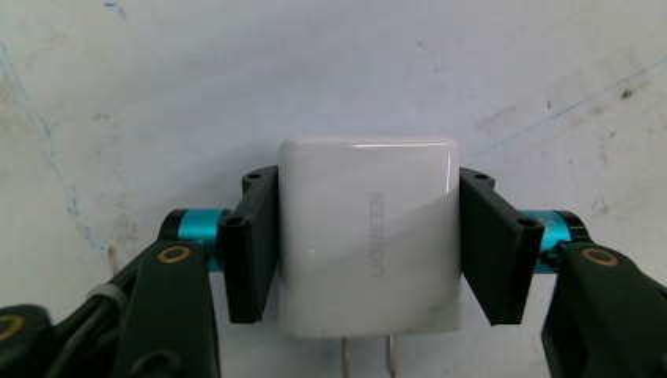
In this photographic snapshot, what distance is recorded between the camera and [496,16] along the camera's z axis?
0.118m

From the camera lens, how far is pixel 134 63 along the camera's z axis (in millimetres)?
106

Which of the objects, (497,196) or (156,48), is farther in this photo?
(156,48)

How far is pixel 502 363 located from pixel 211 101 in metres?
0.127

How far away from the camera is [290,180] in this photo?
0.272ft

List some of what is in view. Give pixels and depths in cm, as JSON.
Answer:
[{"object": "white charger", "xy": [367, 237], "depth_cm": 8.3}]

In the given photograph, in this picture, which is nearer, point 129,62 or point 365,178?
point 365,178

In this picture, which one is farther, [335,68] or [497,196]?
[335,68]

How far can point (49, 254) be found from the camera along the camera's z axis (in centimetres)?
10.1

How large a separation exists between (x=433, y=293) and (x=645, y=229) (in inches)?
3.63

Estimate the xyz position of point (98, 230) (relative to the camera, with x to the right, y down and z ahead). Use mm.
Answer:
(-71, 13, 102)

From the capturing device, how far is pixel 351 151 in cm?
8.3

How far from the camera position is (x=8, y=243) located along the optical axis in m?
0.100

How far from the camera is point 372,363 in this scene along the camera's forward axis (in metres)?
0.108

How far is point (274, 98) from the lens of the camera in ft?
0.359

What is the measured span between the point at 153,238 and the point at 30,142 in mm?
46

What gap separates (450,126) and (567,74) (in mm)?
47

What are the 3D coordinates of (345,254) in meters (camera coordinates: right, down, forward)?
(0.003, 0.016, 0.083)
